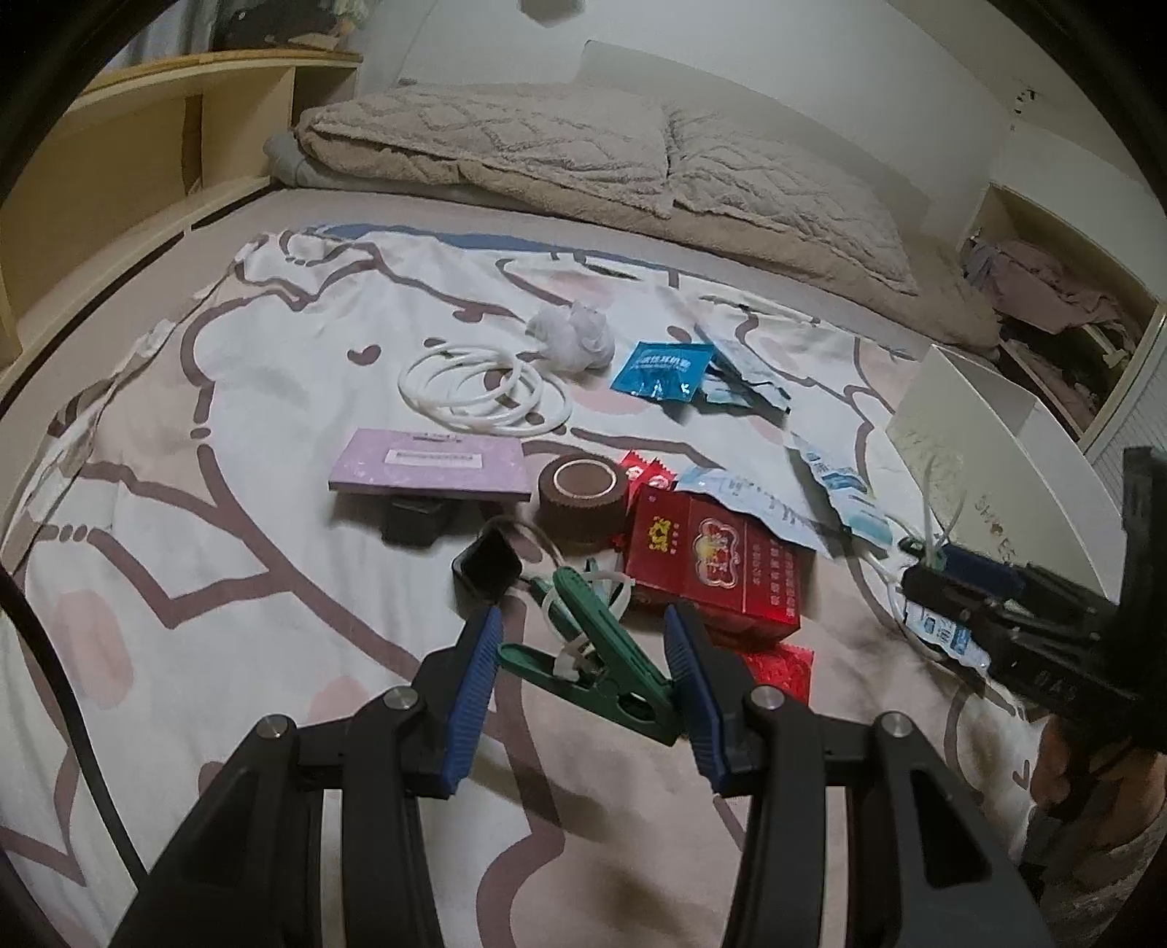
Hey, could you tell me where the brown tape roll sits relative to the gripper camera? Give me x, y, z in centimeters, with the axes defined as x forward, y left, z up.
(20.6, -0.1, 0.6)

In centimeters, what is the displacement from the camera's optical center to the purple card? Use the axes x forward, y left, z up.
(19.8, 9.5, 1.8)

Camera-frame coordinates of the green clip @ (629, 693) (x forward, y left, z up), in centimeters?
(10.0, -1.2, -4.6)

